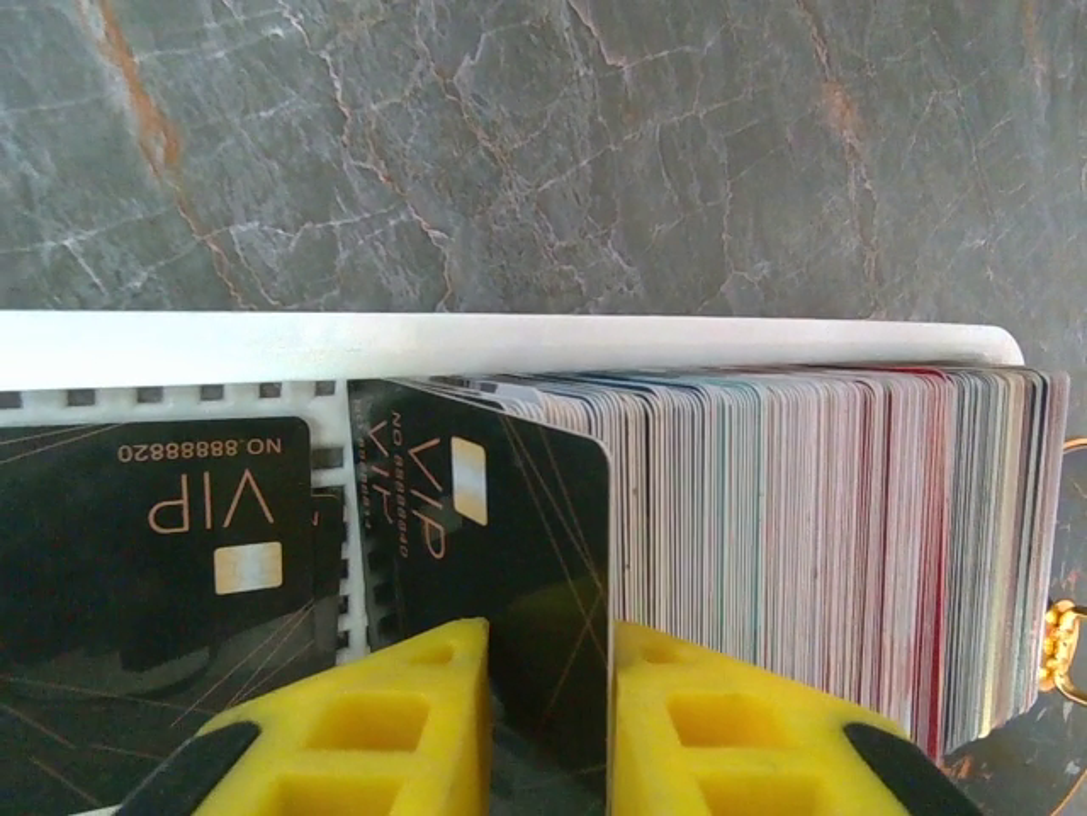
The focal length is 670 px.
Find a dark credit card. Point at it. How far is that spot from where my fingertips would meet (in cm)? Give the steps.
Where the fingertips would meet: pixel (552, 652), depth ≈ 9.3 cm
Dark credit card: pixel (157, 539), depth ≈ 11.0 cm
Forward = object depth - fingertip depth = 11.0 - 9.3 = 1.7 cm
Right of the fingertips ≈ -6.6 cm
Down from the fingertips ≈ -1.2 cm
Total distance = sqrt(forward^2 + right^2 + down^2) = sqrt(1.7^2 + (-6.6)^2 + (-1.2)^2) = 6.9 cm
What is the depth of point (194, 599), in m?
0.114
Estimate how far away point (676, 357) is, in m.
0.114
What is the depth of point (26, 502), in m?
0.102
